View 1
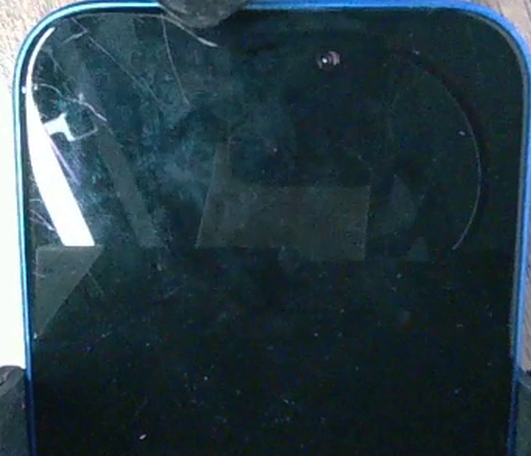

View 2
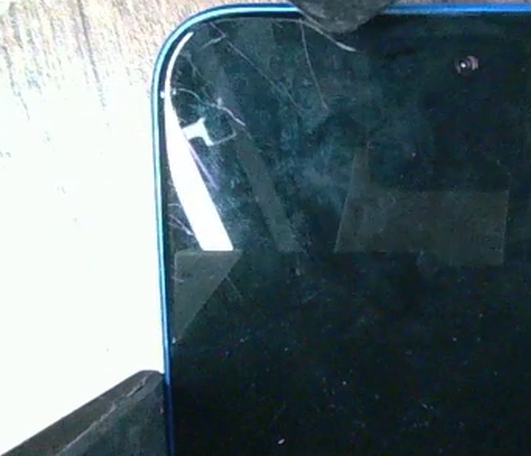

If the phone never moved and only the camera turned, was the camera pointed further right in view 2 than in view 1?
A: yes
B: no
B

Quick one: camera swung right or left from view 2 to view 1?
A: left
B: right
B

